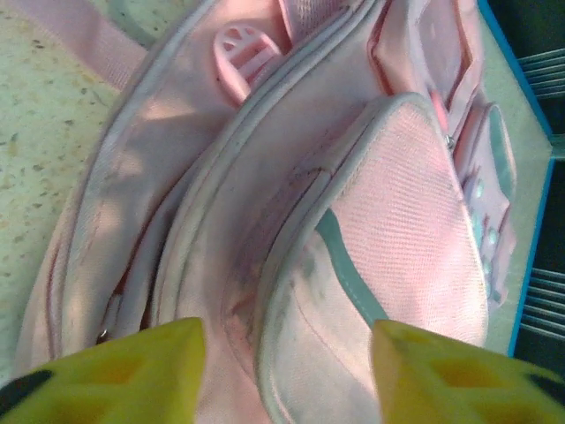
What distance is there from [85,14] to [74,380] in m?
0.155

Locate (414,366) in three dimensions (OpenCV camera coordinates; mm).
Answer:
(25, 30, 65)

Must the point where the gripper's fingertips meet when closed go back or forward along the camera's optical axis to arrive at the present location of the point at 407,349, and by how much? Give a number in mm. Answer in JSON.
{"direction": "back", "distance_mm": 22}

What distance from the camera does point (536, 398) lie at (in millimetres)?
56

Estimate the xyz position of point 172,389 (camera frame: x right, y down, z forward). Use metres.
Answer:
(-0.023, 0.037, 0.070)

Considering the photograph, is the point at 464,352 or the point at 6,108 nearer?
the point at 464,352

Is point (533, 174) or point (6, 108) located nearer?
point (6, 108)

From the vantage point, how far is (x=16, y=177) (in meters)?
0.141

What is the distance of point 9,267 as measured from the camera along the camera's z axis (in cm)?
14.3

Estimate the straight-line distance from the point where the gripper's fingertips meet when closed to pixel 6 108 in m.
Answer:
0.142

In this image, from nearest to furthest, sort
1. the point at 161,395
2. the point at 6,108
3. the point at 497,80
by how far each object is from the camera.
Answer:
1. the point at 161,395
2. the point at 6,108
3. the point at 497,80

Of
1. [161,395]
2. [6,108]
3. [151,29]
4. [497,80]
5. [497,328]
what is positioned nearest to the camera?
[161,395]

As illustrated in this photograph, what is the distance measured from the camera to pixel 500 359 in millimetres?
68

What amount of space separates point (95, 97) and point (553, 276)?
2.616 ft

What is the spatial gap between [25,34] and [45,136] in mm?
40

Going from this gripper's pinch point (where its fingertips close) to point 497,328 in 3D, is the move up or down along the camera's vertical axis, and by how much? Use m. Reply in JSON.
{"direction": "down", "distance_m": 0.159}

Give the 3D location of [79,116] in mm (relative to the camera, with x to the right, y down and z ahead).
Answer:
(-91, -43, 153)

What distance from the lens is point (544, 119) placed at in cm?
62.7

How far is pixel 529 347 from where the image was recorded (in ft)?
2.115

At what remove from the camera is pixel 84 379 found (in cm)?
6.4

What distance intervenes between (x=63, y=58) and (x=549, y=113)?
2.510 feet

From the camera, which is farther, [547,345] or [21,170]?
[547,345]

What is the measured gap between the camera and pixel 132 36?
16.3 cm

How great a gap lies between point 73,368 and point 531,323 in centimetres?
80.3

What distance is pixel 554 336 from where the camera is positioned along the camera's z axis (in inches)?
24.51

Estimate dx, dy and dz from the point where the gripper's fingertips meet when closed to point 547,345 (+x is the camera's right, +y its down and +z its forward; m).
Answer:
(0.487, 0.213, 0.533)

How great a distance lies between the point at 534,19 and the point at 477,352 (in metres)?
0.556
